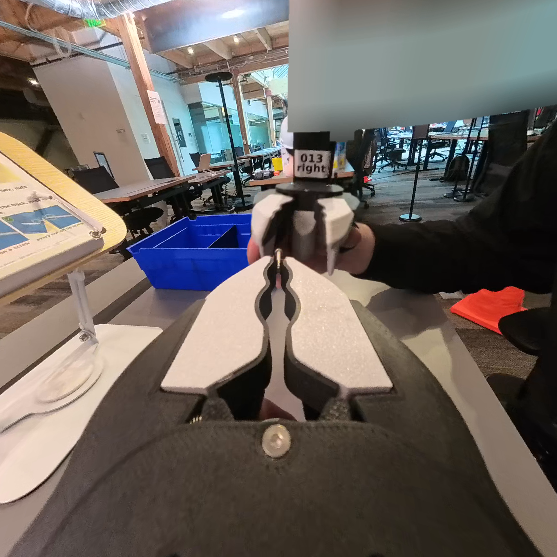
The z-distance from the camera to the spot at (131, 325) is 41.0 centimeters.
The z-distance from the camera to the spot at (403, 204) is 335.5 centimeters.
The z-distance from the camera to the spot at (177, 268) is 46.2 centimeters.
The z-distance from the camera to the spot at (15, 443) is 25.4 centimeters.
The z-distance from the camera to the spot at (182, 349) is 7.3 centimeters.
